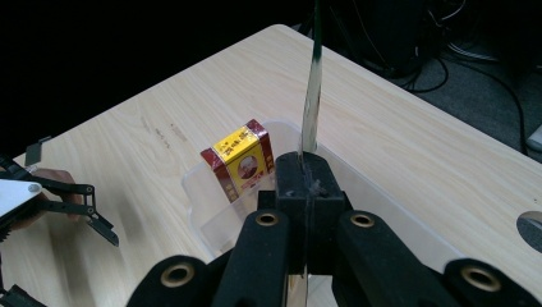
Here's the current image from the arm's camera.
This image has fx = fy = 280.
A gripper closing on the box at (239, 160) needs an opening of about 5.8 centimeters.
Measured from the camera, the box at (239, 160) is 24.4 centimeters away.
